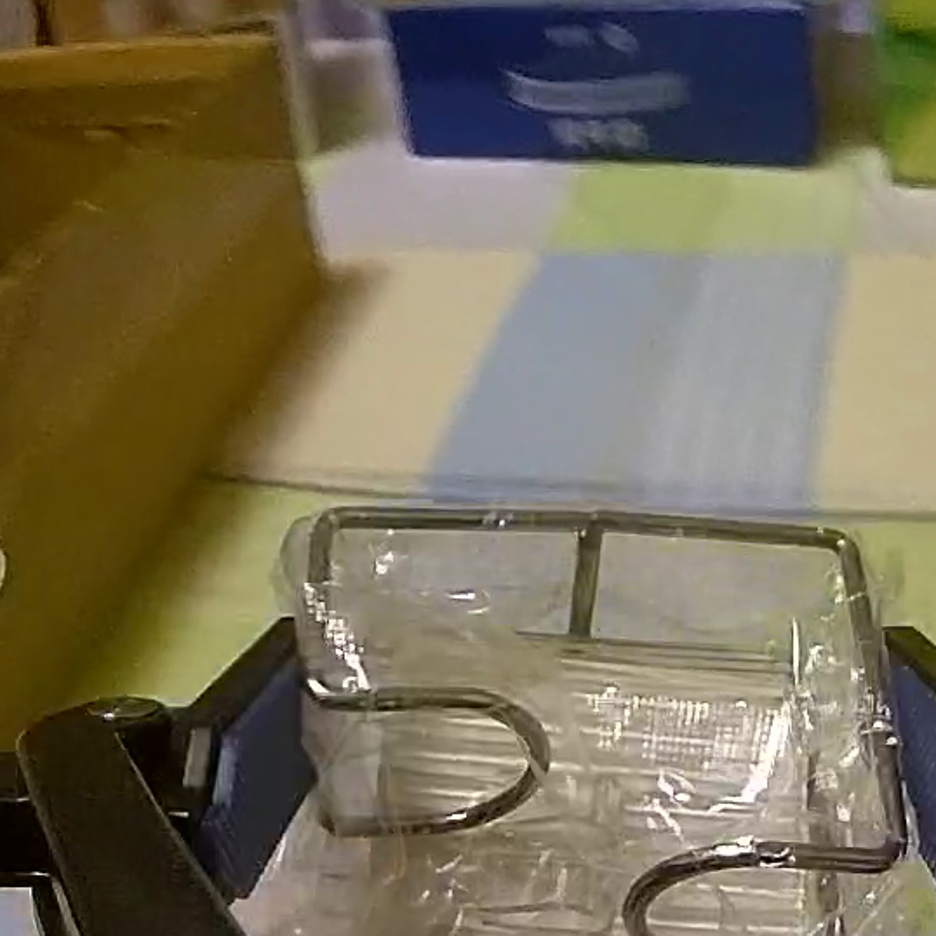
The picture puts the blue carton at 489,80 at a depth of 0.684 metres.
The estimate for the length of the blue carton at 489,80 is 0.222 metres.
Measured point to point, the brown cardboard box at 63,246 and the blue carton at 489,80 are 0.327 metres apart.
